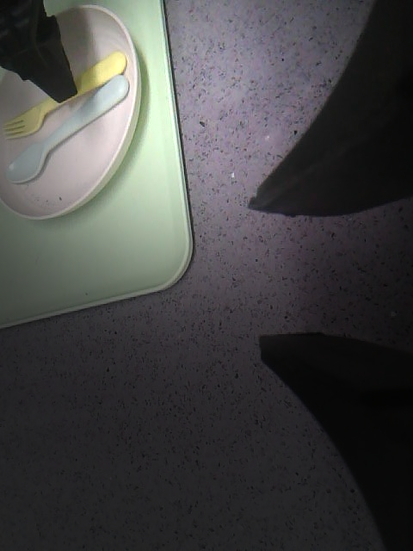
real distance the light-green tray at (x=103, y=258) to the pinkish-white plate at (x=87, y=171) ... 3.3 inches
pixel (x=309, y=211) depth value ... 4.5 inches
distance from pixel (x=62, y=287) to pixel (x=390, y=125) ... 14.2 inches
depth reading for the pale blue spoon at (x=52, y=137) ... 16.1 inches
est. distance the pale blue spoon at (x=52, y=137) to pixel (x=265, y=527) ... 14.5 inches
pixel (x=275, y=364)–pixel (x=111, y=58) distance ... 14.0 inches
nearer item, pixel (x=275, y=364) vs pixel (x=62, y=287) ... pixel (x=275, y=364)
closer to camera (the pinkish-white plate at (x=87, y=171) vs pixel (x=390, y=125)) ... pixel (x=390, y=125)
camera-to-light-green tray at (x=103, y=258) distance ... 14.6 inches
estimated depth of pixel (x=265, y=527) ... 10.6 inches
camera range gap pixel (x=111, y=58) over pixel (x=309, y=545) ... 4.8 inches
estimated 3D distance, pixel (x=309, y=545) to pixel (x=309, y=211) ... 9.1 inches
